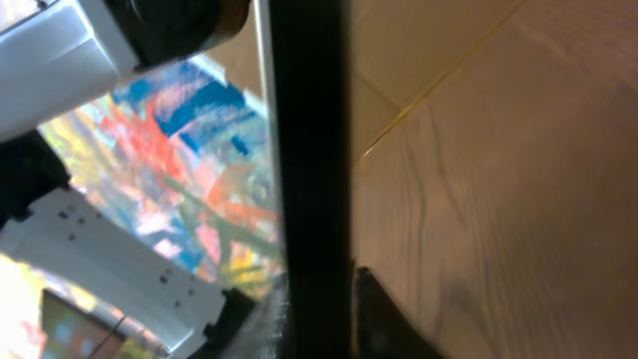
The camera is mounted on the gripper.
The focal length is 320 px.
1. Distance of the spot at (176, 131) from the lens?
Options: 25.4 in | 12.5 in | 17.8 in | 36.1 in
36.1 in
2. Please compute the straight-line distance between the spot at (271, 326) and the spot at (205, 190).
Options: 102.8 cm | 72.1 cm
102.8 cm
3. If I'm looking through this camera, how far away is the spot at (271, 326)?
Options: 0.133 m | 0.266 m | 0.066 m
0.066 m
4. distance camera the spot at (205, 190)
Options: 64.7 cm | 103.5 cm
103.5 cm
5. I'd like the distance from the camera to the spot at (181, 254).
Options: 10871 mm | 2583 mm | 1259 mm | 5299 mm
1259 mm
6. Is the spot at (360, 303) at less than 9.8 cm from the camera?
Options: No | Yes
Yes
